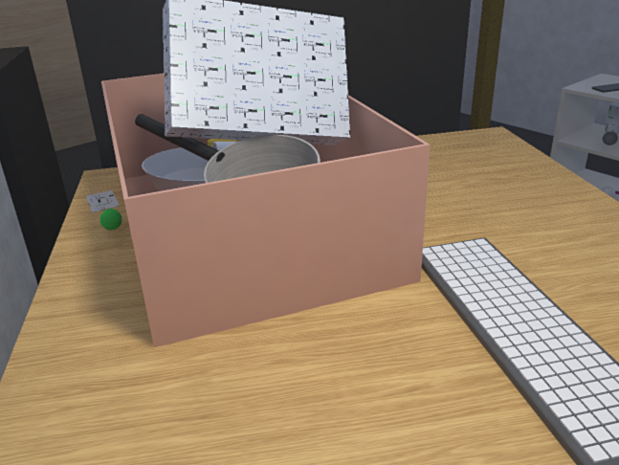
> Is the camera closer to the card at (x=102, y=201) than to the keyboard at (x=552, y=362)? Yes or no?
no
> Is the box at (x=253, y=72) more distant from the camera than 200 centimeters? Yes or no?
no
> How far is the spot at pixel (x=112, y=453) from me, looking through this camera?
61.2 centimeters
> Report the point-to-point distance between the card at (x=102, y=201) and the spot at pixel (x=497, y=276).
77.2 centimeters
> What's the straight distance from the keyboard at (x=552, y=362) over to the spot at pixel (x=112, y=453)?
51.3 centimeters
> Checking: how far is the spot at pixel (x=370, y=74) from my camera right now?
160.2 centimeters
